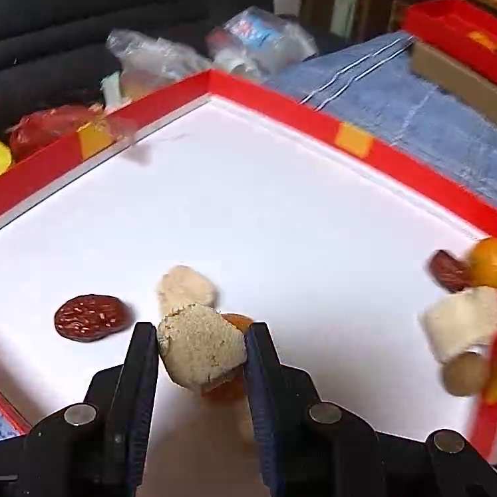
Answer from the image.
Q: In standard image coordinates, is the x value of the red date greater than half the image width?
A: No
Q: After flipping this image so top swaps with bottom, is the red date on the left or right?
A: Left
